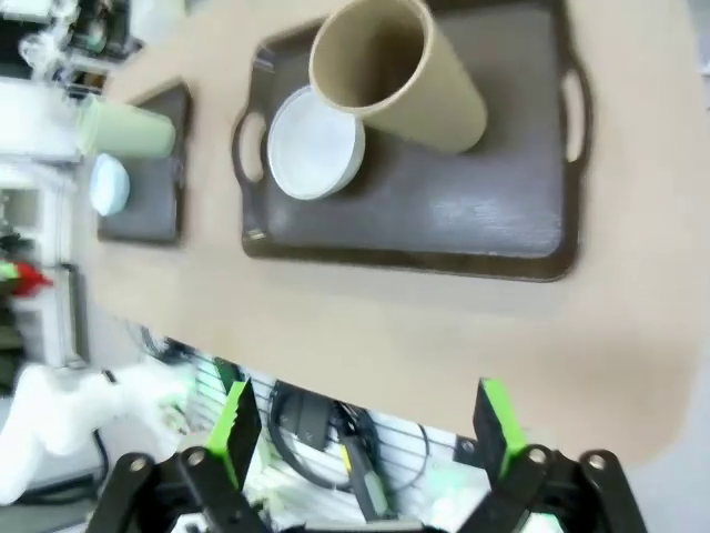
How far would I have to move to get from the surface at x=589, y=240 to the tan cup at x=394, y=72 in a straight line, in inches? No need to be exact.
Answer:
9 in
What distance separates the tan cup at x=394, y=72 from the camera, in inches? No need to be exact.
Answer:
12 in
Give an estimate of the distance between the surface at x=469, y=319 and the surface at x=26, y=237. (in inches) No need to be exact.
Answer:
159 in
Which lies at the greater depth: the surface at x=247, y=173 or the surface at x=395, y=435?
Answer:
the surface at x=395, y=435
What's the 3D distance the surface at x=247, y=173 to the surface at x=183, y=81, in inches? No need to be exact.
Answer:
11 in
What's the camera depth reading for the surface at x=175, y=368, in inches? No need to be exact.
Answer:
35 in
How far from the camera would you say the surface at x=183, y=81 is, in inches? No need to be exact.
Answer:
23 in
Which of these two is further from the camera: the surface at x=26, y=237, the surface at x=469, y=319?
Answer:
the surface at x=26, y=237
